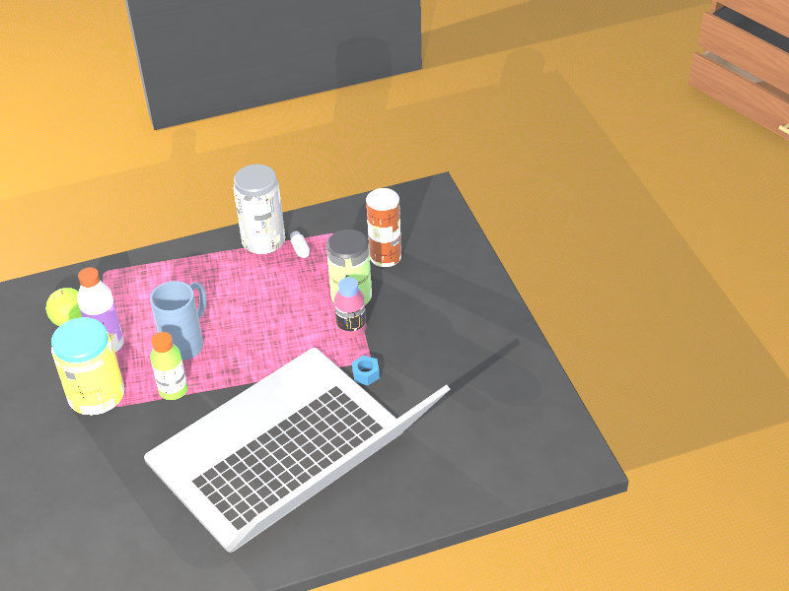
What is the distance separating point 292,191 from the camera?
10.739ft

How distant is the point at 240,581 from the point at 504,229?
1602mm

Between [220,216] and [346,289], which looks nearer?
[346,289]

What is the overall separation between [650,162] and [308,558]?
1888 millimetres

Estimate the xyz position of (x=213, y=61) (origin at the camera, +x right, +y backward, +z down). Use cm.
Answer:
(-47.5, -337.7, -61.5)

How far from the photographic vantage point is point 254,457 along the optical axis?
1846 mm

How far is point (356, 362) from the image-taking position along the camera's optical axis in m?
1.958

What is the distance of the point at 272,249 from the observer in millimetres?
2153

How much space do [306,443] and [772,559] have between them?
3.574 feet

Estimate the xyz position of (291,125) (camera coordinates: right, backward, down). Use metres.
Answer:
(-0.278, -3.464, -0.458)

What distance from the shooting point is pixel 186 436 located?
6.160ft

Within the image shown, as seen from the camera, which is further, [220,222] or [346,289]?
[220,222]

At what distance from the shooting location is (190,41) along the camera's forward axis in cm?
331.4

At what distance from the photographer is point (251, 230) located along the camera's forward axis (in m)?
2.119

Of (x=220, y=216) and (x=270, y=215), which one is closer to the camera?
(x=270, y=215)

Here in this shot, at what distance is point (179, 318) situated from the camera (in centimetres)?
193.5

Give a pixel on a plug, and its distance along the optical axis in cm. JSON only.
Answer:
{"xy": [299, 244], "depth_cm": 214.3}

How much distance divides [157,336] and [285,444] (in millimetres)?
247
